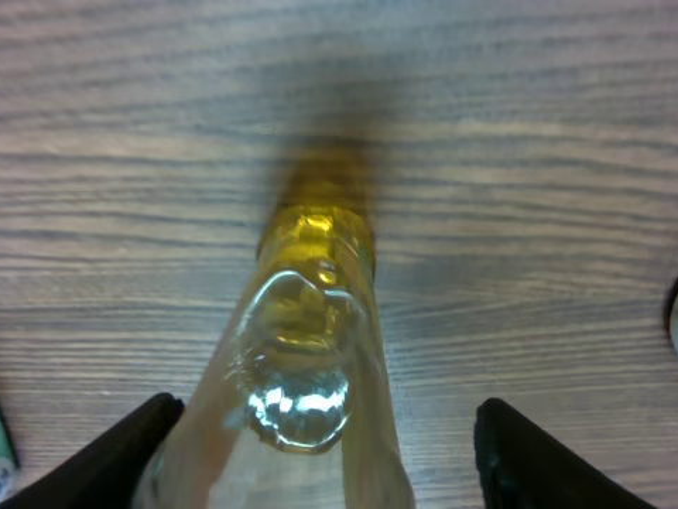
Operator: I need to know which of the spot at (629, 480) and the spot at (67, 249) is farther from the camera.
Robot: the spot at (629, 480)
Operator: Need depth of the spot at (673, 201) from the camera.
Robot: 174 millimetres
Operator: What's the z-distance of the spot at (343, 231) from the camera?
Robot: 165 millimetres
